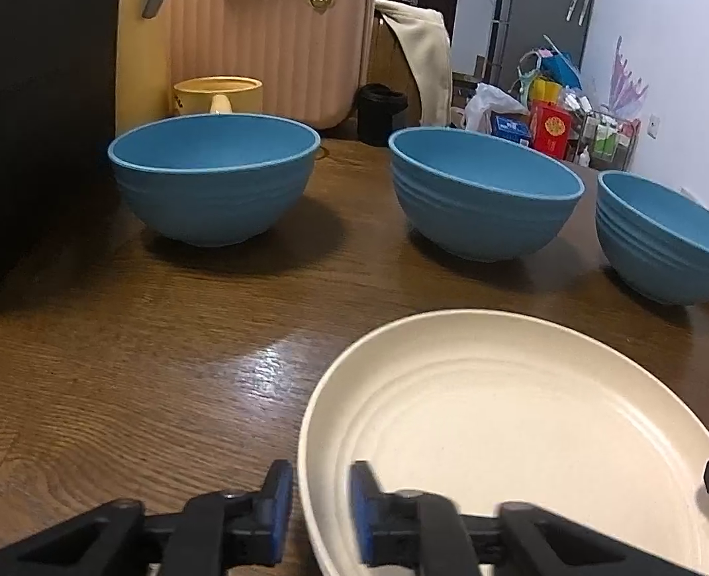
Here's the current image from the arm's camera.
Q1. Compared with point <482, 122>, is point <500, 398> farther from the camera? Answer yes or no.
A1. No

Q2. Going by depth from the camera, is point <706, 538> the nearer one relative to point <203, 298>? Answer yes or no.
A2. Yes

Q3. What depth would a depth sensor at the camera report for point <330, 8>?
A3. 0.508 metres

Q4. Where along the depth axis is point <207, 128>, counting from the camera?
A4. 0.386 metres

